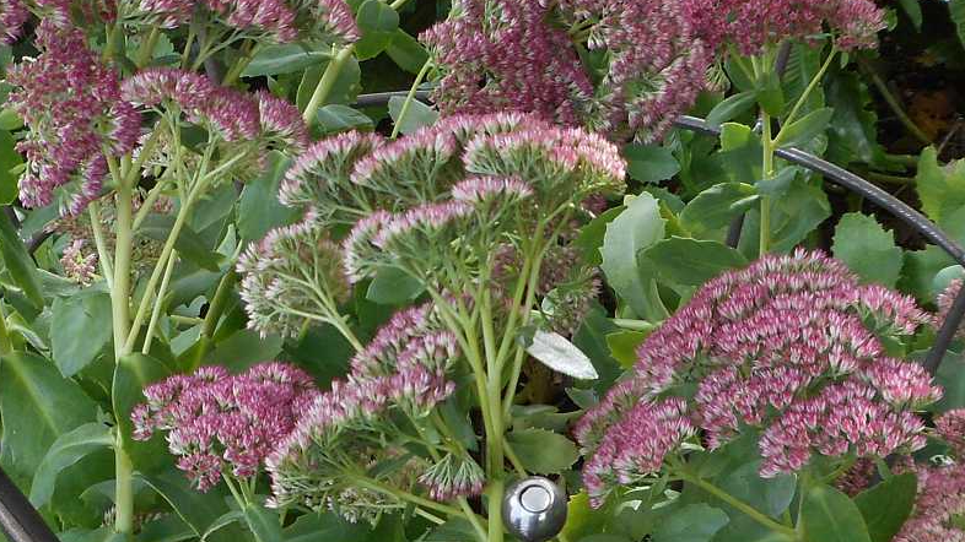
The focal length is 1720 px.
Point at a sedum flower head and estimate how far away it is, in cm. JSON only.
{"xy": [767, 377], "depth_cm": 63.7}
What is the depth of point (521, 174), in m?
0.624
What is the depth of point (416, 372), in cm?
61.7
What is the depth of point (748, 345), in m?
0.644
